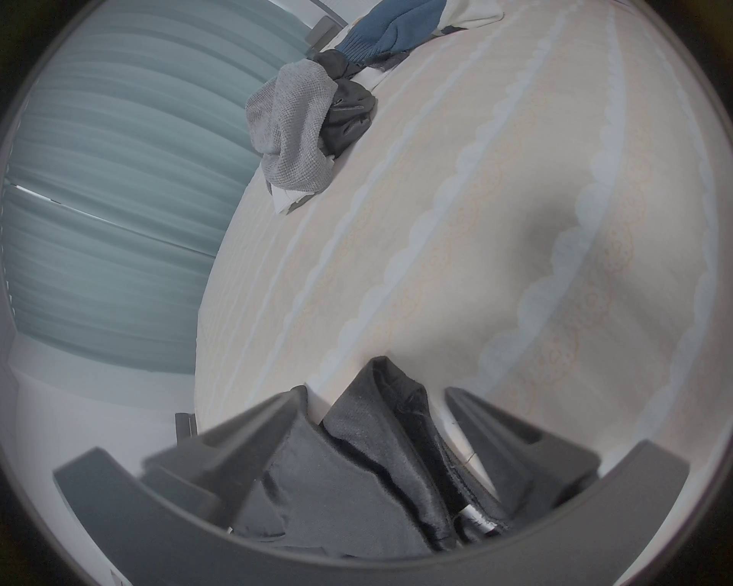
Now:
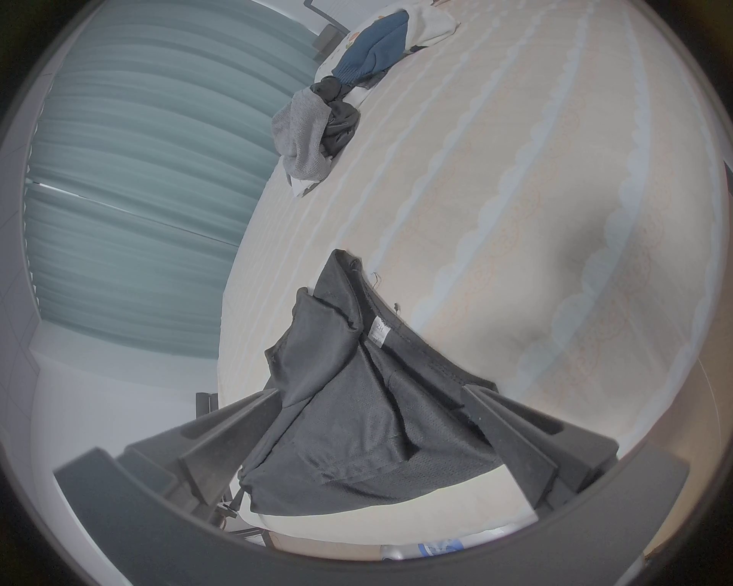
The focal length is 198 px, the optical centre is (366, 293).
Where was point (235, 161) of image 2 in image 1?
[213, 163]
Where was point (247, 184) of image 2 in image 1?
[225, 189]
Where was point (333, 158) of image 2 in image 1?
[337, 158]
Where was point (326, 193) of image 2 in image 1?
[328, 215]
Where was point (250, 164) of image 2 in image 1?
[229, 166]
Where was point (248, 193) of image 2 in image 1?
[226, 199]
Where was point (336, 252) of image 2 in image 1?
[373, 368]
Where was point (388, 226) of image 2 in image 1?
[498, 333]
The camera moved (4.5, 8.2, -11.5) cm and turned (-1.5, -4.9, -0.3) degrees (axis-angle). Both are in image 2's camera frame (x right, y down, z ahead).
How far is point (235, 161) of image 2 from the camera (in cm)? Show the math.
In image 1: (213, 163)
Lens distortion: too large to triangulate
Depth ≈ 107.2 cm
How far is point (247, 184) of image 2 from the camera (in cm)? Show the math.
In image 1: (225, 189)
Lens distortion: too large to triangulate
Depth ≈ 120.4 cm
